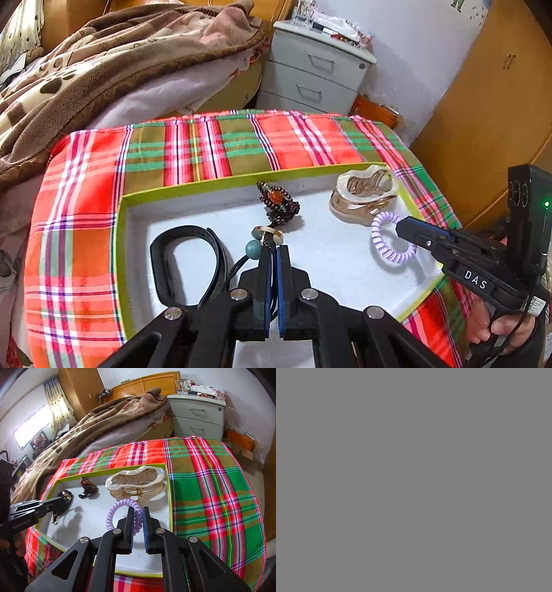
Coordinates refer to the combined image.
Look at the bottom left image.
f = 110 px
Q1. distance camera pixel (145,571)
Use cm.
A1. 9.6 cm.

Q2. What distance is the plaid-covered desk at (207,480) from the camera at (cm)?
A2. Roughly 15.2 cm from the viewpoint.

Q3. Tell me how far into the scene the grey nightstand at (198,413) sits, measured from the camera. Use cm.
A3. Maybe 48.0 cm.

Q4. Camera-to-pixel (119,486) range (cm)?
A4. 15.1 cm from the camera.

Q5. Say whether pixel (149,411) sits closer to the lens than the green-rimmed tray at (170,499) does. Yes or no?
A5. No

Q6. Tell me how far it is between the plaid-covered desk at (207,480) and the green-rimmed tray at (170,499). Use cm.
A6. About 9.0 cm apart.

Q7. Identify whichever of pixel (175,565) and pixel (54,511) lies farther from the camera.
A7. That would be pixel (54,511).

